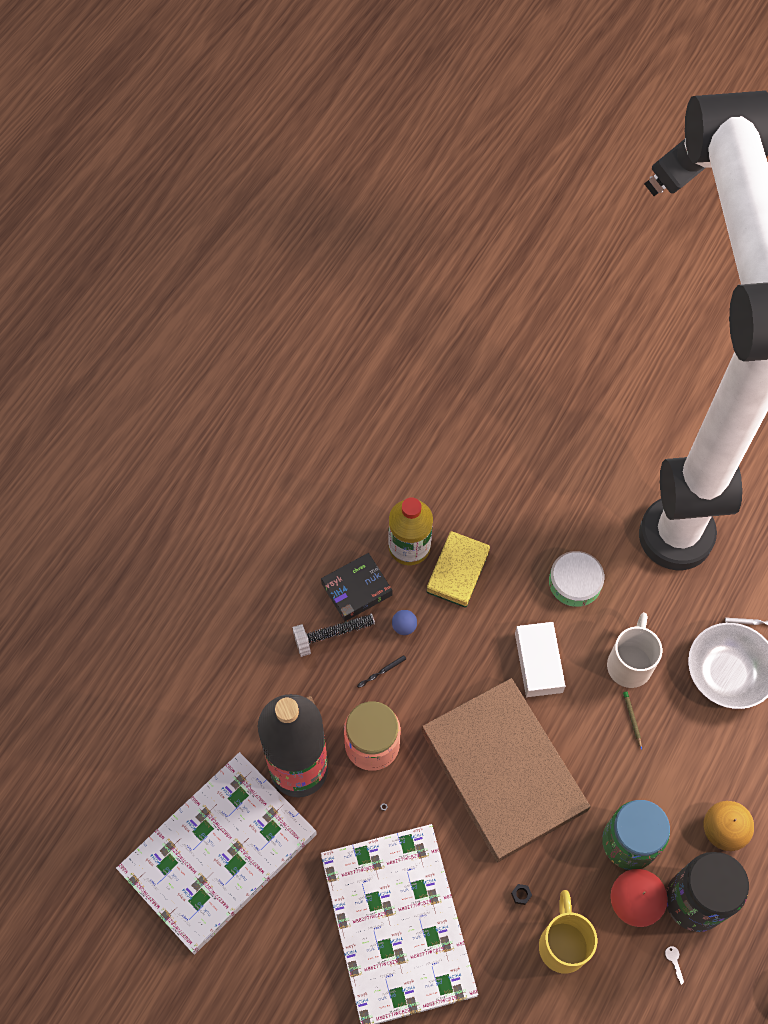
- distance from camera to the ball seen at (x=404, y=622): 7 feet
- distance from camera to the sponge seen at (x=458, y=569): 7 feet
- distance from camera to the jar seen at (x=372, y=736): 6 feet
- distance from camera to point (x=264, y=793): 7 feet
